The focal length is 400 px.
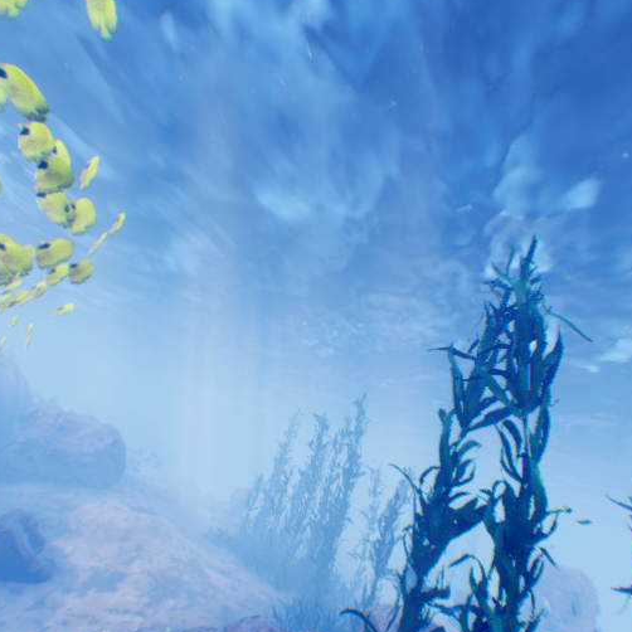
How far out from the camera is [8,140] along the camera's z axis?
17140 millimetres

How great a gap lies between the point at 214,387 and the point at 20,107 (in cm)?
5094

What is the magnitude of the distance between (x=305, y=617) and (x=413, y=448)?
38987 mm

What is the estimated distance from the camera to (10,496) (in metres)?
14.0

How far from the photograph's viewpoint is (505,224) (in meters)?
12.7

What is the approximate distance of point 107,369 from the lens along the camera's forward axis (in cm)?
7021

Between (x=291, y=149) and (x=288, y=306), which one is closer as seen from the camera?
(x=291, y=149)

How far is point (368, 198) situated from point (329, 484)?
504 inches

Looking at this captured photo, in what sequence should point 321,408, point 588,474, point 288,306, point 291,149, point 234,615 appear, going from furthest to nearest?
1. point 321,408
2. point 588,474
3. point 288,306
4. point 291,149
5. point 234,615

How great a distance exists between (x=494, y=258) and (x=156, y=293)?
72.2 feet

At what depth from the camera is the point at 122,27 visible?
431 inches

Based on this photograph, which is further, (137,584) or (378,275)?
(378,275)

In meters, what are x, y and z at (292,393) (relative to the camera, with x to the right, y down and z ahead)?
(-2.46, 8.19, 41.53)

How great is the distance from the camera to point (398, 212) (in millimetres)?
13659

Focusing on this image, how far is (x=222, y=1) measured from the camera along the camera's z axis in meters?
9.62

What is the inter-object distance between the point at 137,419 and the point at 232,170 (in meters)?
46.9

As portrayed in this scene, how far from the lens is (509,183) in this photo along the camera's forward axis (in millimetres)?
11380

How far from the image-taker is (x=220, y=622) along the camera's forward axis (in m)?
10.1

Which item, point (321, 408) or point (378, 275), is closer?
point (378, 275)

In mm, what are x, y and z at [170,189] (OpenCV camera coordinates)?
(-5887, -5049, 16577)

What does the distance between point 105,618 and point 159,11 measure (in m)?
14.9

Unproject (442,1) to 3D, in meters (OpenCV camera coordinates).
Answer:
(2.44, -6.04, 8.33)

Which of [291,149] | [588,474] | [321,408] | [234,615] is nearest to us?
[234,615]
